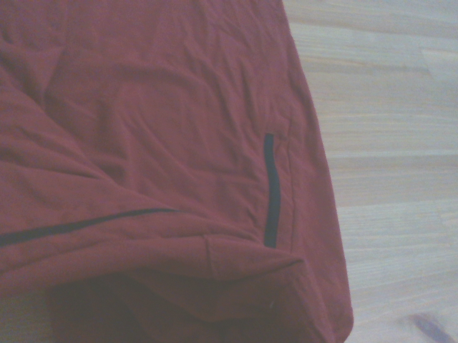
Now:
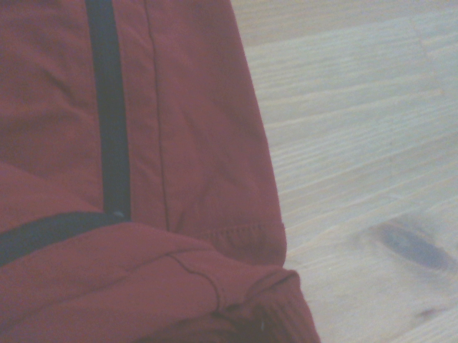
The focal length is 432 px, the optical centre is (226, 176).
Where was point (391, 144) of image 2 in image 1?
[421, 270]
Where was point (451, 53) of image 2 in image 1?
[456, 223]
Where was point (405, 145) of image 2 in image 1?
[429, 272]
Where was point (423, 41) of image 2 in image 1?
[440, 214]
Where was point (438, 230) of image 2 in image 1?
[446, 324]
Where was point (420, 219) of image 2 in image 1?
[436, 315]
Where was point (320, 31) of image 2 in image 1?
[383, 202]
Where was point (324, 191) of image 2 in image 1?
[384, 291]
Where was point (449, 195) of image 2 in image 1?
[453, 305]
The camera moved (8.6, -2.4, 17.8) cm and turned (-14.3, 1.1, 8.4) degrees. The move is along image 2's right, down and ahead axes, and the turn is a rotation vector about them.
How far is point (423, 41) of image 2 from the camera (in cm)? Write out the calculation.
Match in image 1: (440, 214)
Lens distortion: small
With the camera's turn undone = (440, 214) rotated by (14.3, -1.1, -8.4) degrees = (429, 74)
Parallax in y = 74 - 41 = 33 px
Pixels from centre = 74 - 176 = -102 px
Depth = (focal length · move down - pixels from centre · move ahead) / parallax = (432 · (-2.4) - (-102) · 17.8) / 33 = (-1036.8 - (-1815.6)) / 33 = 778.8 / 33 = 23.6 cm
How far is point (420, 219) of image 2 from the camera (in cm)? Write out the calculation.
Match in image 1: (436, 315)
Lens distortion: small
With the camera's turn undone = (436, 315) rotated by (14.3, -1.1, -8.4) degrees = (428, 173)
Parallax in y = 173 - 219 = -46 px
Pixels from centre = 173 - 176 = -3 px
Depth = (focal length · move down - pixels from centre · move ahead) / parallax = (432 · (-2.4) - (-3) · 17.8) / (-46) = (-1036.8 - (-53.4)) / (-46) = -983.4 / (-46) = 21.4 cm
